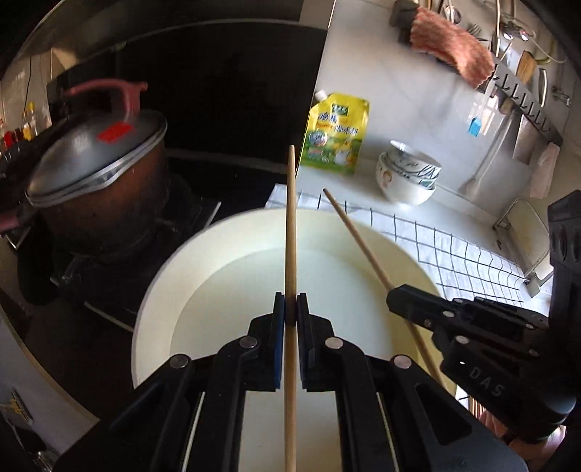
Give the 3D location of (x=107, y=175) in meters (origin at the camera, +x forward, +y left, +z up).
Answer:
(0.127, 0.147, 0.055)

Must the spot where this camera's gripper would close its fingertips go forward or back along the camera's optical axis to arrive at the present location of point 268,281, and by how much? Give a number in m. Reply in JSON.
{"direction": "forward", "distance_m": 0.105}

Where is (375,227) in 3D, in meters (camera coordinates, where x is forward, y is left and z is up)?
(0.352, -0.142, 0.027)

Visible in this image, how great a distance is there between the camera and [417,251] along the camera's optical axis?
1.117 ft

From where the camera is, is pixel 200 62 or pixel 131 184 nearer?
pixel 131 184

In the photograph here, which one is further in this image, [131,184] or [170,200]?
[170,200]

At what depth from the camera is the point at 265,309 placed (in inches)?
8.50

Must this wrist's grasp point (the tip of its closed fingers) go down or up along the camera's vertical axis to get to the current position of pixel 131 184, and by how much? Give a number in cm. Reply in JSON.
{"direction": "up", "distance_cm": 8.9}

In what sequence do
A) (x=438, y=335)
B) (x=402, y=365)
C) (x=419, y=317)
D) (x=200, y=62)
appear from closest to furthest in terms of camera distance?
(x=402, y=365)
(x=438, y=335)
(x=419, y=317)
(x=200, y=62)

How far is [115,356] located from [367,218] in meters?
0.411

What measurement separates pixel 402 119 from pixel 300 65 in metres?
0.248

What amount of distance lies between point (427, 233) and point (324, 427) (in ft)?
1.188

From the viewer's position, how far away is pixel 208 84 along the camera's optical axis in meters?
0.311

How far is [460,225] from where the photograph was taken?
0.452 metres

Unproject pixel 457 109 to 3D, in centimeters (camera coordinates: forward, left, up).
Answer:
(31.9, -37.3, 29.9)

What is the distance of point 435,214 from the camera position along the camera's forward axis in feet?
1.476

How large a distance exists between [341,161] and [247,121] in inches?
8.25

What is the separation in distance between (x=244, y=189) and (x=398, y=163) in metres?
0.281

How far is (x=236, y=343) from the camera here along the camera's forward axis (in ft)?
0.256

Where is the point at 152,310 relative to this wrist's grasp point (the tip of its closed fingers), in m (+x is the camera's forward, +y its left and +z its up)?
(0.016, 0.109, -0.018)

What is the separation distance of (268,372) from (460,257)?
455 mm

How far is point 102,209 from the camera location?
14.4 cm

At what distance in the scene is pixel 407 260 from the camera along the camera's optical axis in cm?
22.2

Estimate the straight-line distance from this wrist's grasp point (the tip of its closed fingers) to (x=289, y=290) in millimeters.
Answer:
10

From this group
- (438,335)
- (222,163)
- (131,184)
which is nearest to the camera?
(438,335)

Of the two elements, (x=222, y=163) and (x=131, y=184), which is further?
(x=222, y=163)

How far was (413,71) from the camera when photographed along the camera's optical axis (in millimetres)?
296
